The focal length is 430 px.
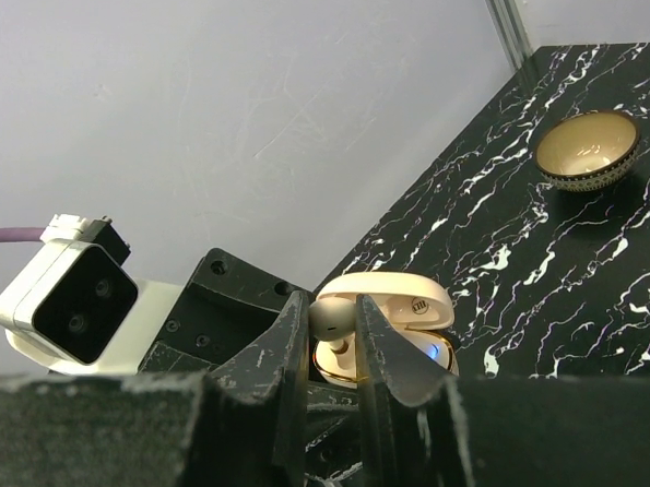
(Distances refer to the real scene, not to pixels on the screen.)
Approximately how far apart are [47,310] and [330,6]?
23.13 inches

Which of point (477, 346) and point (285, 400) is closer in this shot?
point (285, 400)

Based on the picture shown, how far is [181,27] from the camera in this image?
540 mm

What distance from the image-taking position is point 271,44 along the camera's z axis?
0.594 meters

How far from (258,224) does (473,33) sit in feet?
1.628

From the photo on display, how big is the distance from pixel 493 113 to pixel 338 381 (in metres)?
0.685

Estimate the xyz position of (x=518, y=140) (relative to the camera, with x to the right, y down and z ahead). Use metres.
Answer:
(0.296, -0.158, 0.644)

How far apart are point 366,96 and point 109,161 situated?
15.27 inches

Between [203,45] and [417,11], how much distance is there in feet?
1.127

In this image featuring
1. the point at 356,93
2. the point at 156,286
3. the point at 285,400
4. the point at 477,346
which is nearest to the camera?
the point at 285,400

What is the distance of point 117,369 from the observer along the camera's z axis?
0.194 metres

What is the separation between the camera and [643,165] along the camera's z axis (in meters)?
0.493

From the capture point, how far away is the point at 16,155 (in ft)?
1.682

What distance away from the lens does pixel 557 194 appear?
0.539 metres

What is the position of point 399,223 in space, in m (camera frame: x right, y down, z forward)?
(0.120, -0.033, 0.688)

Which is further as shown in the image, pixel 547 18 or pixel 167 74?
pixel 547 18

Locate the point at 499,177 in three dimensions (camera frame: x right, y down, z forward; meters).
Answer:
(0.257, -0.097, 0.620)

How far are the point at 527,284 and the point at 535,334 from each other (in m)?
0.066

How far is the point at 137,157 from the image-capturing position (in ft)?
1.867

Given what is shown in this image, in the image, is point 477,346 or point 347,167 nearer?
point 477,346

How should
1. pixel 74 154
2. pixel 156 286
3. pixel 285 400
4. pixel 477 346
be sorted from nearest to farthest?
1. pixel 285 400
2. pixel 156 286
3. pixel 477 346
4. pixel 74 154

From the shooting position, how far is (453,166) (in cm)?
69.5

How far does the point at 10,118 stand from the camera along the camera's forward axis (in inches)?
19.63
